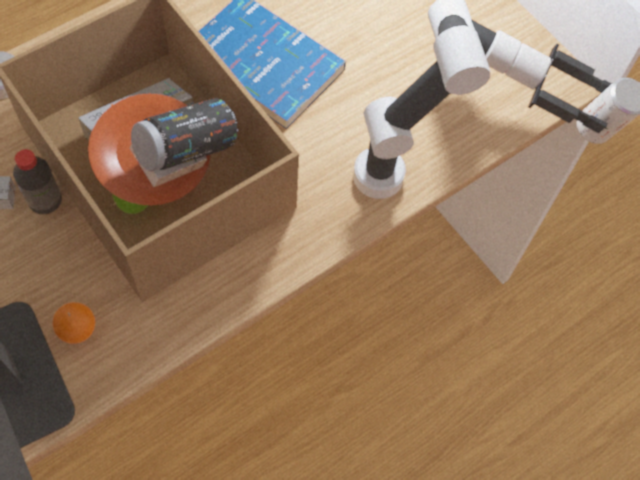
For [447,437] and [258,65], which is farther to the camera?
[447,437]

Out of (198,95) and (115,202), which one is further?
(198,95)

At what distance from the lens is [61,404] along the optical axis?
130.2 cm

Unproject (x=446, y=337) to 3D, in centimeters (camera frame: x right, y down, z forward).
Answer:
(33.4, 25.7, 232.0)

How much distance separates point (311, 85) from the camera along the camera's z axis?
1560mm

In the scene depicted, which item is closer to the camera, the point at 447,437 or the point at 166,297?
the point at 166,297

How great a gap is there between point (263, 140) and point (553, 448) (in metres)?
1.241

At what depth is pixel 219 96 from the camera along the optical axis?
4.882ft

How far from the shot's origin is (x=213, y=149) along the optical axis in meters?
1.352

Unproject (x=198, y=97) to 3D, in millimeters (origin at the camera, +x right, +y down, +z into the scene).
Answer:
(-216, -254, 1566)

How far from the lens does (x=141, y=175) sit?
1.413 metres

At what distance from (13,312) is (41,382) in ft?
0.412

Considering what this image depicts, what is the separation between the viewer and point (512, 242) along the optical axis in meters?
2.228

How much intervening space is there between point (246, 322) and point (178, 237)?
0.614ft

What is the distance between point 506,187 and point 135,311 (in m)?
1.063

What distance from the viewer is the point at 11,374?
125.6 centimetres

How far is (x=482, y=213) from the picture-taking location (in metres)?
2.281
